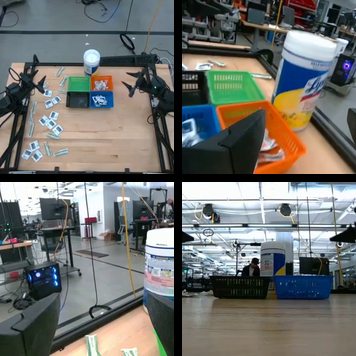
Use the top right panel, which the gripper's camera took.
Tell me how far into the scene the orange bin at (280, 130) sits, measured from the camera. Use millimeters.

approximately 307 mm

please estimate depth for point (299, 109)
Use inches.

approximately 13 in

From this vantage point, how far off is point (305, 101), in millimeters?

approximately 314 mm

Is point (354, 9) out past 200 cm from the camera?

yes

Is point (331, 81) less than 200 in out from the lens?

yes

